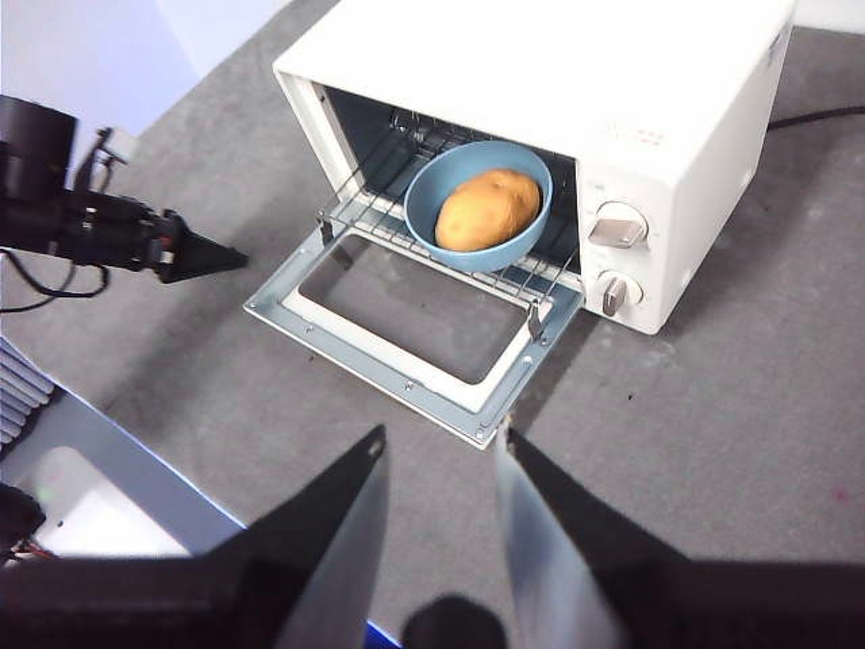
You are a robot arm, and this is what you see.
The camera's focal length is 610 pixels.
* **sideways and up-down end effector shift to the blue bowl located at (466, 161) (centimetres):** 2.1 to the right, 1.3 up
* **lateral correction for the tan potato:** right
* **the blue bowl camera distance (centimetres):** 51.0
